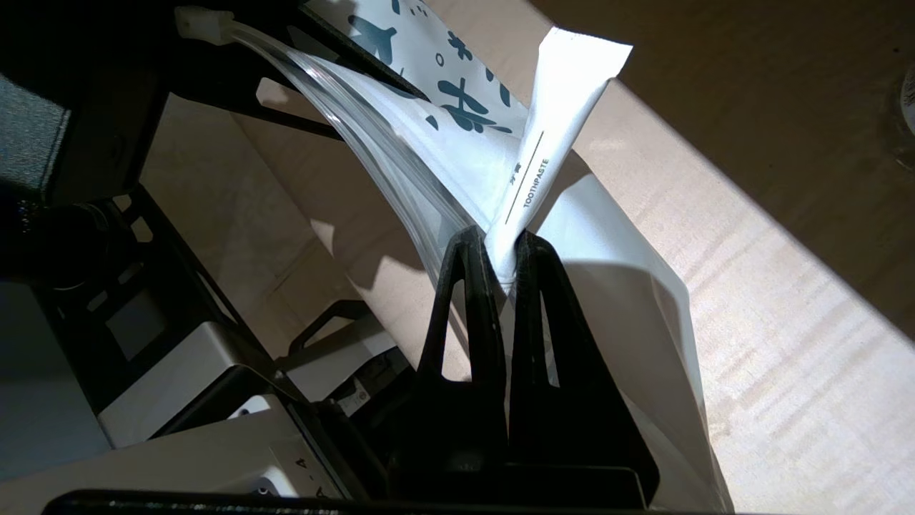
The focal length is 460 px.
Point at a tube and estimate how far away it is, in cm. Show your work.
Location: (580, 61)
Edges: (485, 246), (591, 36)
Size in the image = sqrt((591 - 485)**2 + (246 - 36)**2) = 235 px
Real size ~ 5.1 cm
Distance from the camera = focal length * real size / size in the image = 460 * 5.1 / 235 = 10.0 cm
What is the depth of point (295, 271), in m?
1.171
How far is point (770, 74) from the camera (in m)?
0.252
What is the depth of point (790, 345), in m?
0.229
